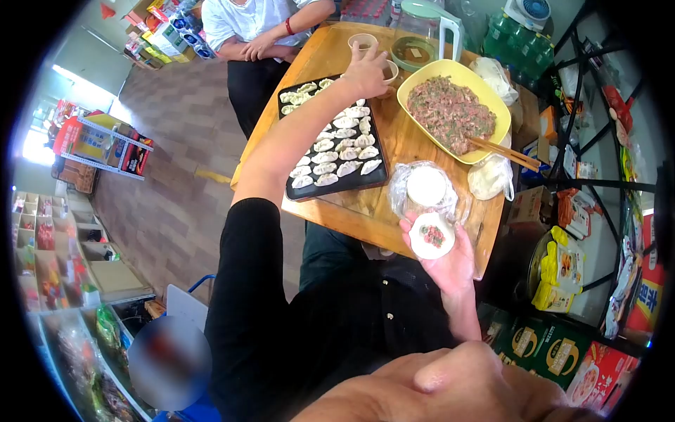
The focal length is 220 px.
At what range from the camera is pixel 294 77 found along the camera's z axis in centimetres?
52.1

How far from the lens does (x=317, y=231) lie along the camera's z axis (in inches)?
22.13

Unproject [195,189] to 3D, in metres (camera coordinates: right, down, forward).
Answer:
(-1.031, -0.179, 1.249)

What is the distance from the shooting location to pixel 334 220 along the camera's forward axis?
0.467m

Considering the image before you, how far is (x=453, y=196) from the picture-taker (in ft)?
1.375

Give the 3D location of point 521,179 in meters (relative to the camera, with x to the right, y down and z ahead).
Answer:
(1.116, -0.223, 0.994)

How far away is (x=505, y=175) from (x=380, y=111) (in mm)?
327

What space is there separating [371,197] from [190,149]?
1.510 meters

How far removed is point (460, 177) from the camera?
438mm

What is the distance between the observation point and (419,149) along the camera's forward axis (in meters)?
0.456

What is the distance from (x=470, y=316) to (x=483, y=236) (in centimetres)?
19.3

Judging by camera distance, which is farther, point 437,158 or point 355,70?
point 437,158

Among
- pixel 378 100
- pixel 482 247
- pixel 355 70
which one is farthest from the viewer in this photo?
pixel 378 100

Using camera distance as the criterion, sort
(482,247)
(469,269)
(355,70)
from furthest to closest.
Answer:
1. (482,247)
2. (355,70)
3. (469,269)

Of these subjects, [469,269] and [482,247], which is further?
[482,247]

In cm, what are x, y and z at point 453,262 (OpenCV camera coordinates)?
(18.3, 7.9, 31.9)

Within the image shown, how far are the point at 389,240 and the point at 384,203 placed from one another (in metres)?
0.080

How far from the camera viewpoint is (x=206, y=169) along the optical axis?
1.253 m

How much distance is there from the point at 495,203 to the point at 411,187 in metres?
0.221

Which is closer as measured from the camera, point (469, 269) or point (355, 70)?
point (469, 269)

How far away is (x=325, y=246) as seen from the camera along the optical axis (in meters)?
0.546

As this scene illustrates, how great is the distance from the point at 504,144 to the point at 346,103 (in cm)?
41.7

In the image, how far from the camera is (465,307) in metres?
0.326
